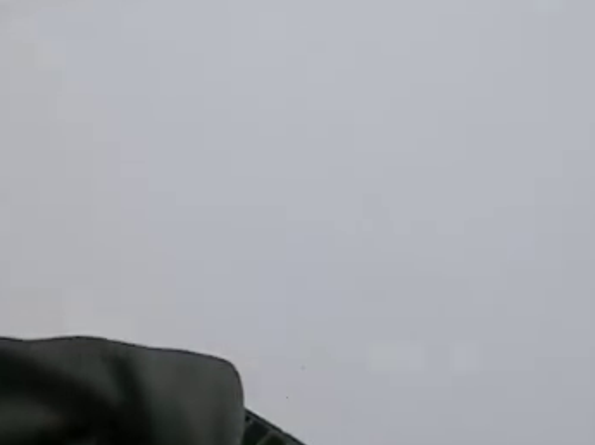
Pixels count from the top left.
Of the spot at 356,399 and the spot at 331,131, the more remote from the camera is the spot at 331,131.
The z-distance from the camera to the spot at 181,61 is 0.60 m.
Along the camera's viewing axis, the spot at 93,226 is 0.53 m out.
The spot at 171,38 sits 0.61 m from the camera.
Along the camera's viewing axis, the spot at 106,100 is 0.58 m out.
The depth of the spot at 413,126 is 0.57 m.
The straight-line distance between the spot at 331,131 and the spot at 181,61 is 0.13 m.
